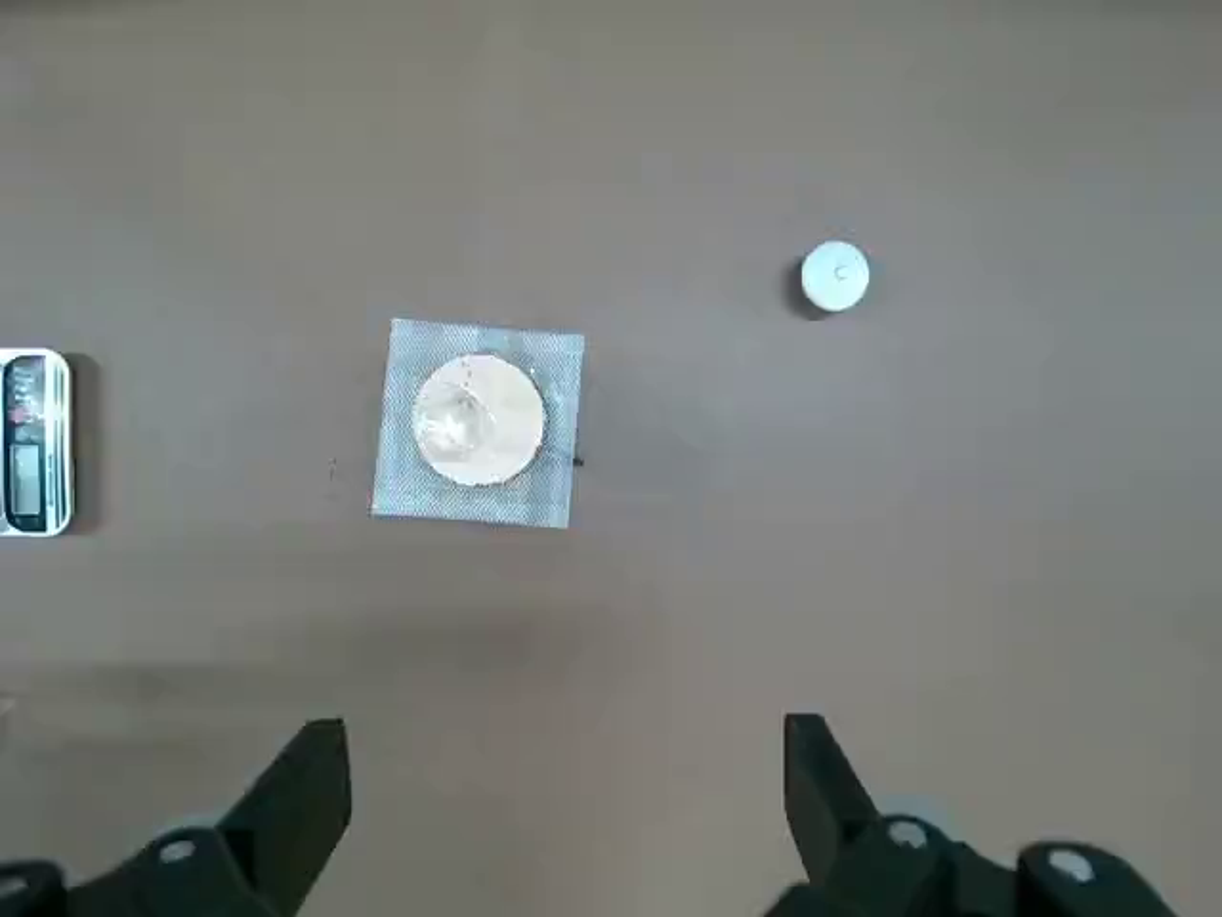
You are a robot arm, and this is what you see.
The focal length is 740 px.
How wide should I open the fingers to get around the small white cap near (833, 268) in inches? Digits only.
2.0
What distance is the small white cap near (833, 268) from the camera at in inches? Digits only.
22.4
